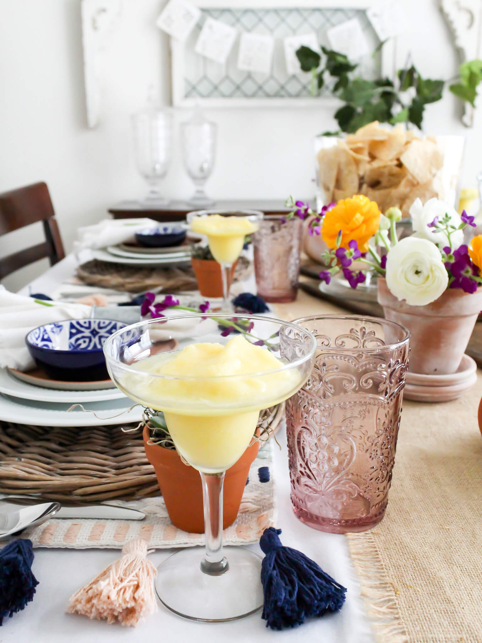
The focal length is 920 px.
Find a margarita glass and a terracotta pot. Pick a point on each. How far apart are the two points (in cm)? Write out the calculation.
Margarita glass: pixel (212, 432), depth ≈ 58.5 cm
Terracotta pot: pixel (191, 489), depth ≈ 63.3 cm
Gap across the image ≈ 4.8 cm
Depth gap = 63.3 - 58.5 = 4.8 cm
Distance = sqrt(gap across the image^2 + depth gap^2) = sqrt(4.8^2 + 4.8^2) = 6.8 cm
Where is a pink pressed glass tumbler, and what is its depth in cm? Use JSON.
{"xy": [346, 421], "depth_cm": 64.4}
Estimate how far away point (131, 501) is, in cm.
66.6
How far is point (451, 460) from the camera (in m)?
0.716
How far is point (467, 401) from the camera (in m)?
0.809
